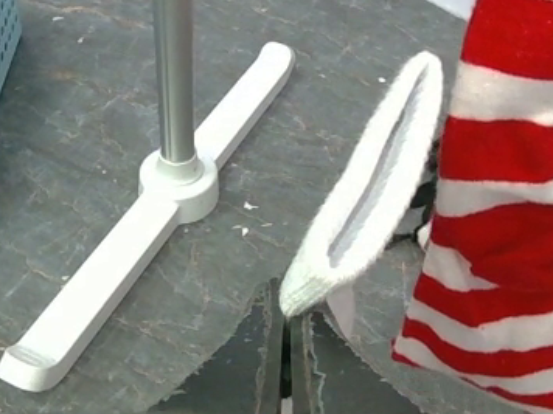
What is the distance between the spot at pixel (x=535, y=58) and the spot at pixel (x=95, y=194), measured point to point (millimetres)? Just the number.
411
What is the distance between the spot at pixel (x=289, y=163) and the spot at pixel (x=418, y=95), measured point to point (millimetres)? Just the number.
396
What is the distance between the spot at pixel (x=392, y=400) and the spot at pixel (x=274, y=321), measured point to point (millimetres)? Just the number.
36
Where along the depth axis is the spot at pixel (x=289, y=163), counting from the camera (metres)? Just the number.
0.54
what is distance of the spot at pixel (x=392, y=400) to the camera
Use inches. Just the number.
3
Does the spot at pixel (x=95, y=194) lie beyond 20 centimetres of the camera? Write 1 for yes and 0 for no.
1
